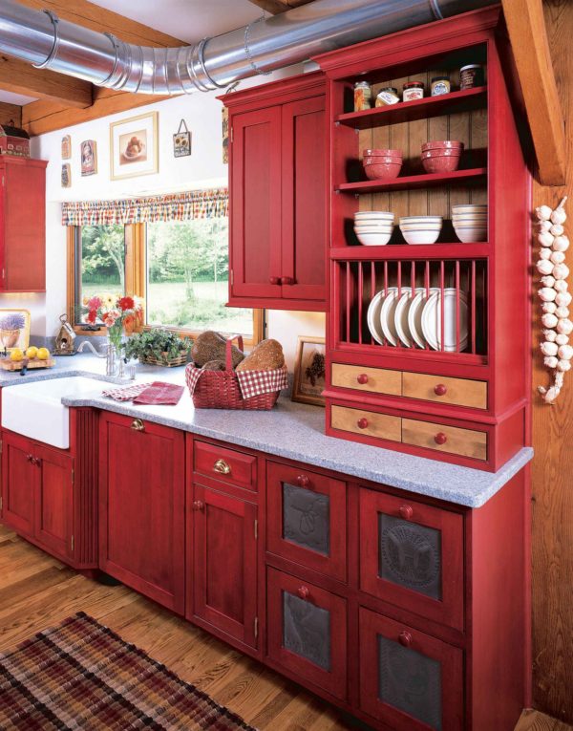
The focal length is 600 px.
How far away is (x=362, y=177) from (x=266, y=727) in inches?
78.7

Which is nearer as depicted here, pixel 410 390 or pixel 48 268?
pixel 410 390

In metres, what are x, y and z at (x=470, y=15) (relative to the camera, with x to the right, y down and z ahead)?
(0.52, -0.99, 1.71)

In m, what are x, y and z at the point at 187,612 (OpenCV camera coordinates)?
(-0.41, 1.02, 2.49)

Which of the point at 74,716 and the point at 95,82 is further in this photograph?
the point at 95,82

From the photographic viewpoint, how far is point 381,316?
2.04 meters

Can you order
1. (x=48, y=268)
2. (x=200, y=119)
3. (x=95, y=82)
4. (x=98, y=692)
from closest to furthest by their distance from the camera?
(x=98, y=692) < (x=95, y=82) < (x=200, y=119) < (x=48, y=268)

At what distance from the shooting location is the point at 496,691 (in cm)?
187

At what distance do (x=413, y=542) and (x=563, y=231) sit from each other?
1.10m

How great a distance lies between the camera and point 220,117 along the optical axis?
3154mm

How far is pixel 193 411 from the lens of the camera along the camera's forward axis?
2.58m

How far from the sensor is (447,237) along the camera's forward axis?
6.90 feet

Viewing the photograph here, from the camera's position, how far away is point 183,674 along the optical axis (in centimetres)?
232

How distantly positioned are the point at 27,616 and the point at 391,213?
2334 millimetres

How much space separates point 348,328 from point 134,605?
1684 millimetres

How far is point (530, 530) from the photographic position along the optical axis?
2104 millimetres

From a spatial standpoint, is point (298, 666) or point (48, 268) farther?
point (48, 268)

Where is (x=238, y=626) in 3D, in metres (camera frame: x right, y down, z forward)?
(-0.18, 1.00, 2.30)

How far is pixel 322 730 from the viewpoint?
80.6 inches

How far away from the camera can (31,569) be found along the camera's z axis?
3.12m

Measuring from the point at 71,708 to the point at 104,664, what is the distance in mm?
236

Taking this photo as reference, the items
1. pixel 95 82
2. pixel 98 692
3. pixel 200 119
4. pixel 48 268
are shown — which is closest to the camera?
pixel 98 692

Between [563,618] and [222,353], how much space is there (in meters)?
1.78
